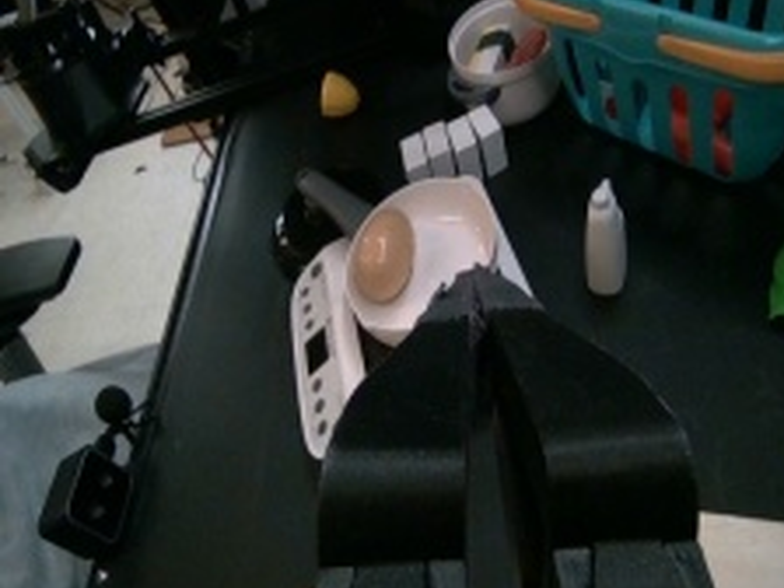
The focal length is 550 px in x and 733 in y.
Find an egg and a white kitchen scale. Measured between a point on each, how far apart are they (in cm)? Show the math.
Egg: pixel (386, 246), depth ≈ 38.7 cm
White kitchen scale: pixel (344, 358), depth ≈ 38.9 cm
Difference across the image ≈ 6.7 cm
Depth difference = 38.9 - 38.7 = 0.2 cm
Total distance = sqrt(difference across the image^2 + depth difference^2) = sqrt(6.7^2 + 0.2^2) = 6.7 cm
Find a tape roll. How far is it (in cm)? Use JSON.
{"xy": [502, 40], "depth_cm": 53.9}
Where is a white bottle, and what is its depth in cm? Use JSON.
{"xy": [607, 239], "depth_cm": 37.9}
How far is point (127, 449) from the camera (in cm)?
42.5
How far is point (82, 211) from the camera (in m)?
1.82
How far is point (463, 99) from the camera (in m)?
0.52
